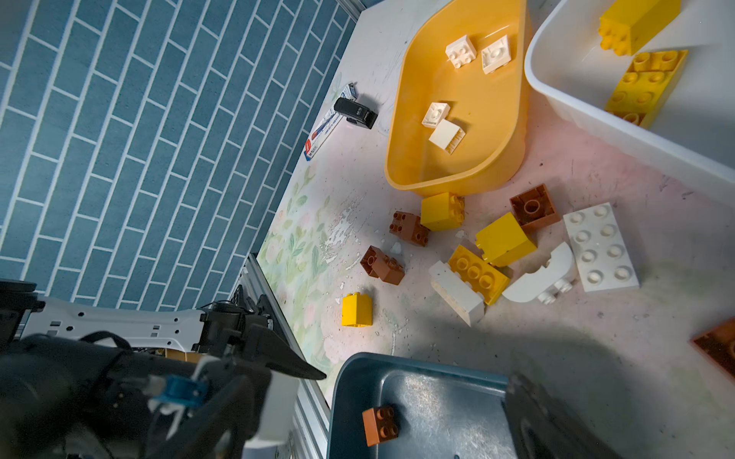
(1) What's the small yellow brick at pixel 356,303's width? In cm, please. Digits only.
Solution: 4
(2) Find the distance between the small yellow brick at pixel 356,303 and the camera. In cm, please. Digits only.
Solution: 37
